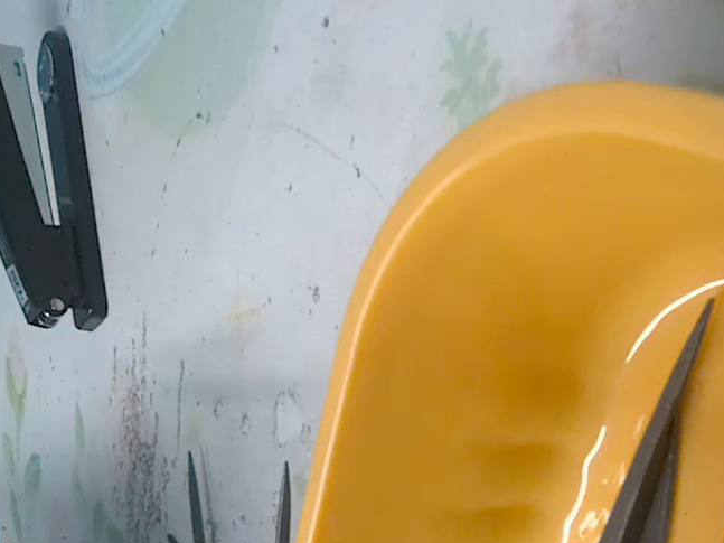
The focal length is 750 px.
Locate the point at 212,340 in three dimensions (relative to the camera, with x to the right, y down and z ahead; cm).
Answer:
(-6.1, 3.0, 32.7)

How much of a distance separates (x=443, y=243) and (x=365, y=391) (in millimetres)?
29

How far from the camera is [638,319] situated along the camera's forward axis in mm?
151

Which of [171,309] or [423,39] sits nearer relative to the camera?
[423,39]

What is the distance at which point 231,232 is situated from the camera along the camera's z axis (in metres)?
0.31

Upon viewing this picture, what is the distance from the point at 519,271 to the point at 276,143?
16.9 cm

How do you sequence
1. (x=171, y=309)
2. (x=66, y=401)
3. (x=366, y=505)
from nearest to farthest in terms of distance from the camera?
(x=366, y=505), (x=171, y=309), (x=66, y=401)

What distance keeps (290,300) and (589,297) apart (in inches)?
5.84

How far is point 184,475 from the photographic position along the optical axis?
0.35m

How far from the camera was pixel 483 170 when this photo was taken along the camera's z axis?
0.11 meters

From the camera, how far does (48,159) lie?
0.47 meters

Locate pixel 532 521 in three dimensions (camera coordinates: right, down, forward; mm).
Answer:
(40, 55, 167)

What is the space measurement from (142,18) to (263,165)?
0.13m

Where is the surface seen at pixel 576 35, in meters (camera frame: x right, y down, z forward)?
(0.051, -0.049, 0.181)

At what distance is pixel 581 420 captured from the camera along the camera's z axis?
161 millimetres

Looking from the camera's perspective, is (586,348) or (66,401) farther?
(66,401)

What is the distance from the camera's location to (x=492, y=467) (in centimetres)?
15.8

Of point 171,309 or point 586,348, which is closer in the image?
point 586,348

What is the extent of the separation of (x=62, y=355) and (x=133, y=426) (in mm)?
115

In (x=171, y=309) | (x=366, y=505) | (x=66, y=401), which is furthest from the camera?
(x=66, y=401)

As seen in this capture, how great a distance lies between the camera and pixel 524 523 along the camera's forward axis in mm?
167

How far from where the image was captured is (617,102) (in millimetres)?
93

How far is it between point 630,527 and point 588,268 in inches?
2.11
